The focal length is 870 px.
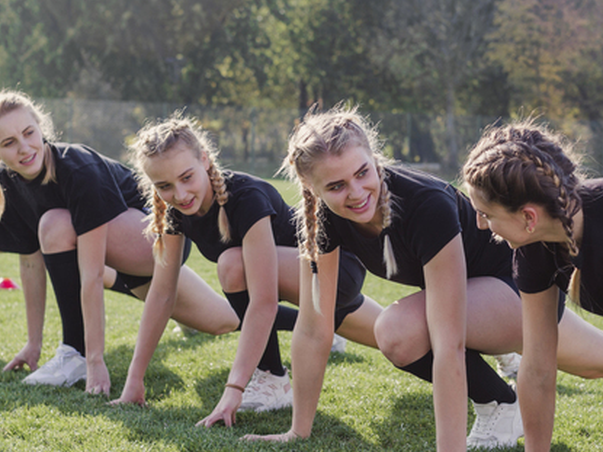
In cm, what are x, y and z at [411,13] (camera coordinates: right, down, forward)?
(417, -800, 3241)

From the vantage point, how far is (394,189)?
11.4 feet

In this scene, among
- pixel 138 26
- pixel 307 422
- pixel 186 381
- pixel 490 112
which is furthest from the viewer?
pixel 490 112

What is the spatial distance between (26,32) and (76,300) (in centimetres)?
2713

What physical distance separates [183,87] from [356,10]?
7287 mm

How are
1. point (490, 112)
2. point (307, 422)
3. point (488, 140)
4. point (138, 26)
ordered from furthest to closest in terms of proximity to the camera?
point (490, 112)
point (138, 26)
point (307, 422)
point (488, 140)

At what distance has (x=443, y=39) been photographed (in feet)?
106

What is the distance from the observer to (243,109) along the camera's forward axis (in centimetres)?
2966

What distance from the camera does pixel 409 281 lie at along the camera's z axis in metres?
3.72

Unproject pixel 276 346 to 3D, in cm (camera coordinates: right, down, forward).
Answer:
(-13, 62, 449)

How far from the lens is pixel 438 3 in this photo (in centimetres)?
3266

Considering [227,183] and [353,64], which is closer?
[227,183]

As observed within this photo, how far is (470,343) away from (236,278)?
1.25 meters

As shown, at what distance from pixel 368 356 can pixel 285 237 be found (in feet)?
3.82

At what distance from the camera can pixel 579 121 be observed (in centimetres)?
3411

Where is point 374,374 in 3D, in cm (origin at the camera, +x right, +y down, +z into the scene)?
(41, 83, 487)

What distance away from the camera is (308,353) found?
11.8 feet

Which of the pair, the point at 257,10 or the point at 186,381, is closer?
the point at 186,381

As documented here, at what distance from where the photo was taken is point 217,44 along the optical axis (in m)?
31.5

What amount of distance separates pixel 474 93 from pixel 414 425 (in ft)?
112

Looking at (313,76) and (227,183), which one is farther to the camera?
(313,76)

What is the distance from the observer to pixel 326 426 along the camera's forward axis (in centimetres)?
394

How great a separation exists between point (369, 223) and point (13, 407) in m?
1.99
